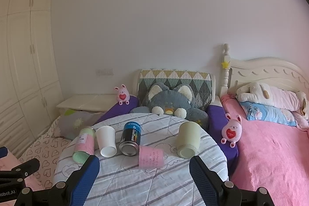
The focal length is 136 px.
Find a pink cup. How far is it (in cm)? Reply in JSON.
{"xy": [151, 156], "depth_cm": 34.1}
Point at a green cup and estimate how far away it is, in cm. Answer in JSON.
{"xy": [188, 139], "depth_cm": 37.3}
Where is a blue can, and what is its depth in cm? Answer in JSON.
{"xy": [130, 141], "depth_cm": 38.9}
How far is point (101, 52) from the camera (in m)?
1.355
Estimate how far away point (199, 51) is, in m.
1.039
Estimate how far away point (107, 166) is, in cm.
37.7
